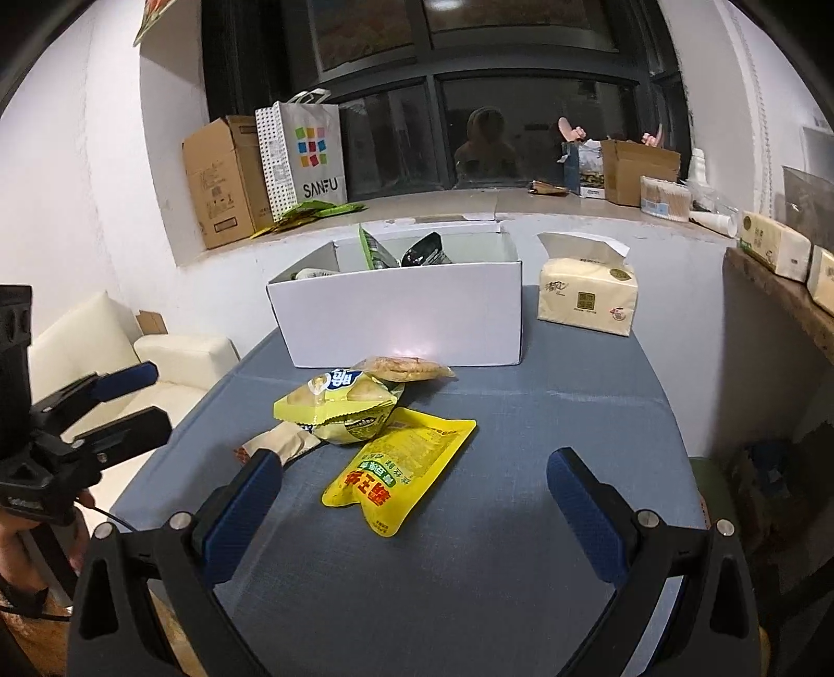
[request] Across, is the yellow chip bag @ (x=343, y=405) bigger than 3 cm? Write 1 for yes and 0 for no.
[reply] 1
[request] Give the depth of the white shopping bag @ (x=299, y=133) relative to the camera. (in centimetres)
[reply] About 76.5 cm.
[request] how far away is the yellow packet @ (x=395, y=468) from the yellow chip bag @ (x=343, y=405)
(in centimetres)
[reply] About 6.2 cm.
